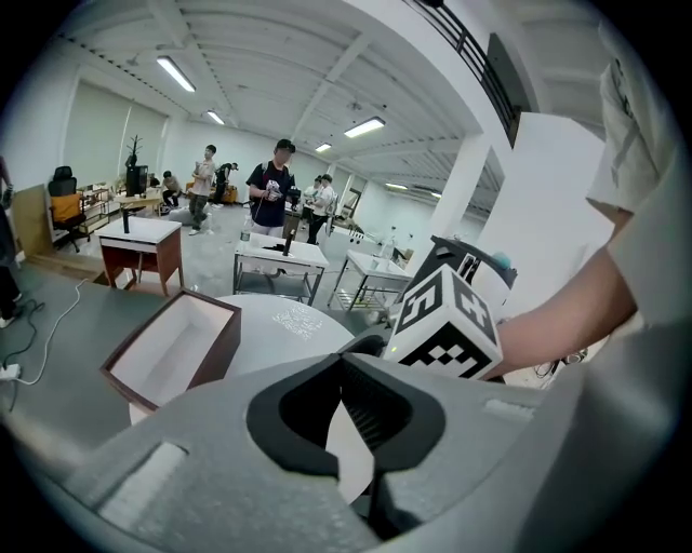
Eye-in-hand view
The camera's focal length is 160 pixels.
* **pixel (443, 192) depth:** 163.1 centimetres.
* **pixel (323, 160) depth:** 462.8 centimetres.
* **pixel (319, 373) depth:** 7.8 centimetres.
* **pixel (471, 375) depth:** 8.9 centimetres.
